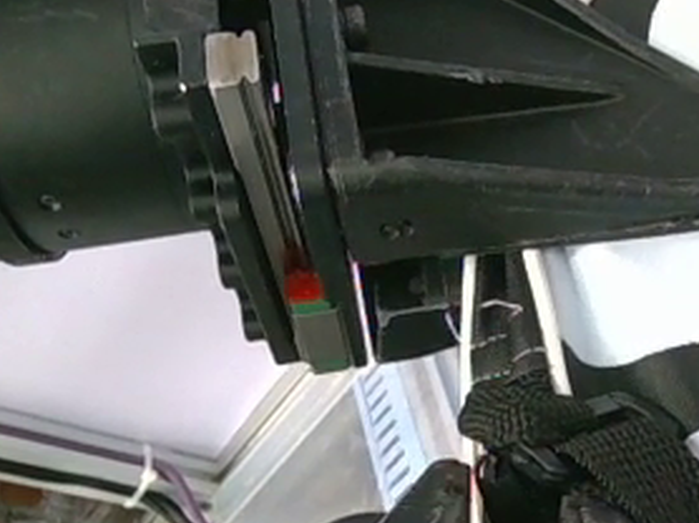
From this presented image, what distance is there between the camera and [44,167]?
0.169 m

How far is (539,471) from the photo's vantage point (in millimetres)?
134

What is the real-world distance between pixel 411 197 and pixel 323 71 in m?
0.023

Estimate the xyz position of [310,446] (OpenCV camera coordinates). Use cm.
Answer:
(-2.3, 11.3, 60.7)

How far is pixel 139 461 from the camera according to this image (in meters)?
0.667

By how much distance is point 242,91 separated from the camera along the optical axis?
0.139 meters

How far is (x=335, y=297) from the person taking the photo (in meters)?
0.168

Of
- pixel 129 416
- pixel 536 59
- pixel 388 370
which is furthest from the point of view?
pixel 129 416

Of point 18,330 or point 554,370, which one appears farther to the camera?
point 18,330

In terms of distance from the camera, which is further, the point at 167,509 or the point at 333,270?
the point at 167,509

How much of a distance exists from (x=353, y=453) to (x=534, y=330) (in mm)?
424

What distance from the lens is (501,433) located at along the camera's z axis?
0.140 meters

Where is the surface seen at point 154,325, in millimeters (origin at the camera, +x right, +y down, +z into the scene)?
(-114, 40, 619)

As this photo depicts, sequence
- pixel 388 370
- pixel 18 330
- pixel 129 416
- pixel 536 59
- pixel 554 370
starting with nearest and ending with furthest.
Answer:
pixel 554 370, pixel 536 59, pixel 388 370, pixel 18 330, pixel 129 416

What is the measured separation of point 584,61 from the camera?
0.169 m

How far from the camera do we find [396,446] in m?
0.532

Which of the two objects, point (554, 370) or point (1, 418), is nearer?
point (554, 370)

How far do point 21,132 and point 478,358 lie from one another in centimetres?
7.9

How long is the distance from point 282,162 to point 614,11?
0.075 meters

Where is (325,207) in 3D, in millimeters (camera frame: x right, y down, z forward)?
(-3, -8, 148)

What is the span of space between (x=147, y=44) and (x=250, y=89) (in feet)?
0.051

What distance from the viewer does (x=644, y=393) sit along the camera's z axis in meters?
0.143
